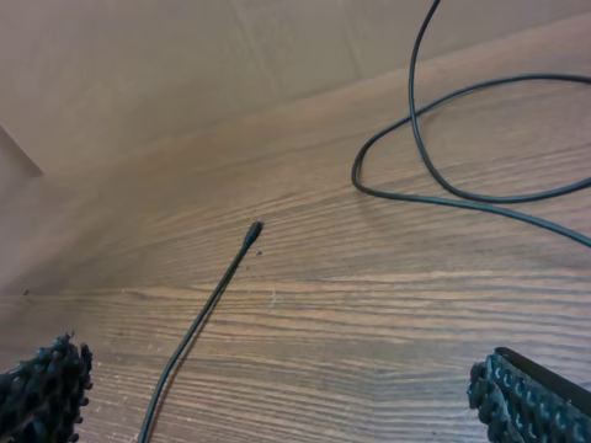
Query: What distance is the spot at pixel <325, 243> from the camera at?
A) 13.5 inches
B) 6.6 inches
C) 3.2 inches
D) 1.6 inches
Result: A
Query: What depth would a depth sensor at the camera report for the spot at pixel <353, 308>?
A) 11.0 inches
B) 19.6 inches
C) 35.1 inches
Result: A
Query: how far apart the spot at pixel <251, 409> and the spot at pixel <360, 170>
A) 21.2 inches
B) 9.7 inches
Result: B
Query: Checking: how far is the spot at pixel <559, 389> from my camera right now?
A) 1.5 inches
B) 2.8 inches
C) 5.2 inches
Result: B
